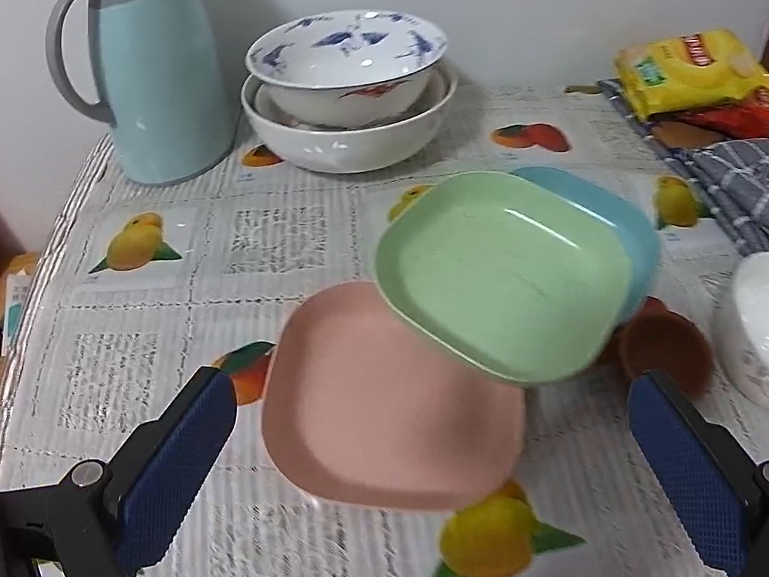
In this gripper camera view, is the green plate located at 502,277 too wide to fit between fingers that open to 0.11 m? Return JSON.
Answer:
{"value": true}
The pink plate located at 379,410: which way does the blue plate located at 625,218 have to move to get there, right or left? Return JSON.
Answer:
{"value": "left"}
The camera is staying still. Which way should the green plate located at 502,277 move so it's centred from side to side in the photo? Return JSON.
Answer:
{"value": "left"}
